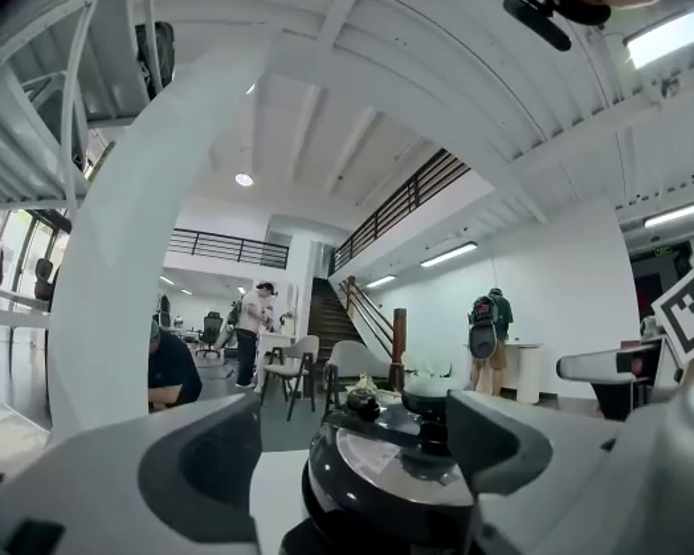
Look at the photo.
how far away is pixel x=374, y=293 from the camera in this shot
Round it.
about 5.8 m
Please compare pixel x=413, y=290 and pixel x=307, y=216 and say which is nearer to the camera.
pixel x=413, y=290
Looking at this photo, what's the depth of pixel x=513, y=380? Round it.
about 1.9 m
Tell which is farther away: pixel x=258, y=156 or pixel x=462, y=289.
pixel x=258, y=156
Say how far pixel x=374, y=293 is from pixel x=413, y=290. Round it.
about 1.6 m
Quick one: depth of pixel x=309, y=142? Round it.
about 5.0 m
If I drew a straight line from pixel x=258, y=156 to pixel x=309, y=142, how long would it be? Round it.
about 1.5 m
